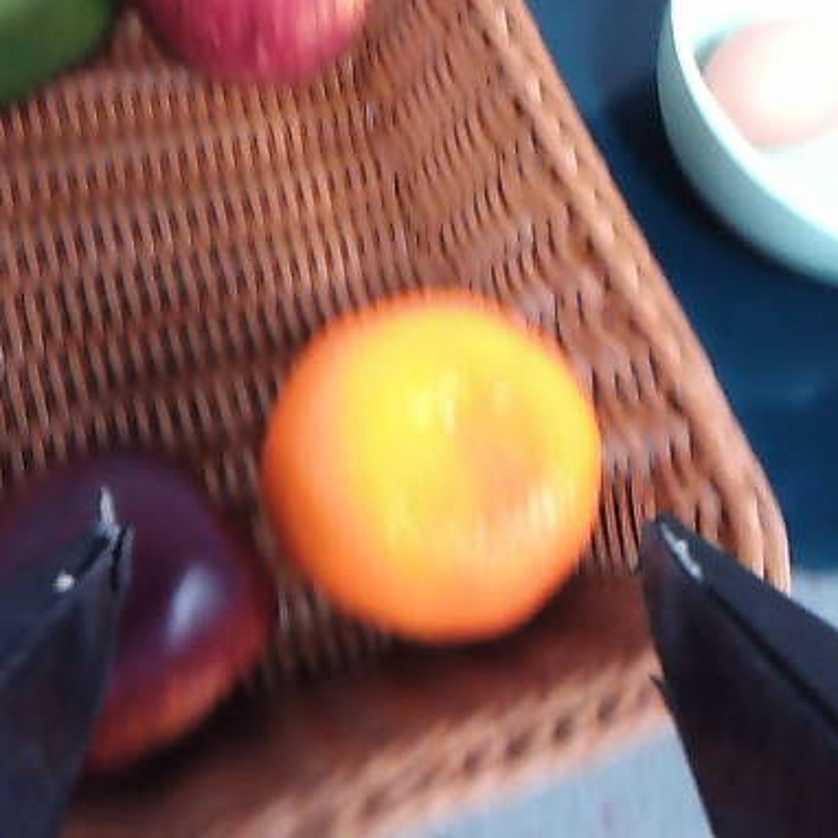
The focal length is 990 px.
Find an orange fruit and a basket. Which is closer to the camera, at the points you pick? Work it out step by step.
Orange fruit: at (433, 448), depth ≈ 20.7 cm
Basket: at (95, 266), depth ≈ 27.6 cm
Compare the depths: 20.7 < 27.6
Closer to the camera: orange fruit
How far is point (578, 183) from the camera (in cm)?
24.8
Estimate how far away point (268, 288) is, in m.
0.282
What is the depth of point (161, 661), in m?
0.188
